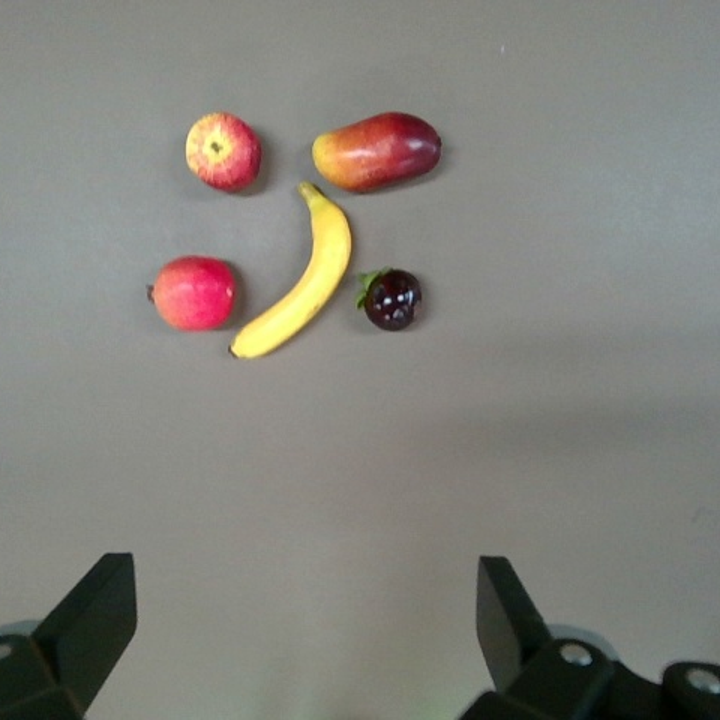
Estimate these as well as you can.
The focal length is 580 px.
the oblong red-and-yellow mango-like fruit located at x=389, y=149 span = 11.7 centimeters
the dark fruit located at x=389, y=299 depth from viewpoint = 56.2 centimeters
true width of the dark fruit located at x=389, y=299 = 6.3 centimeters
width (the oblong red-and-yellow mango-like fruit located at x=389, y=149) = 6.4 centimeters
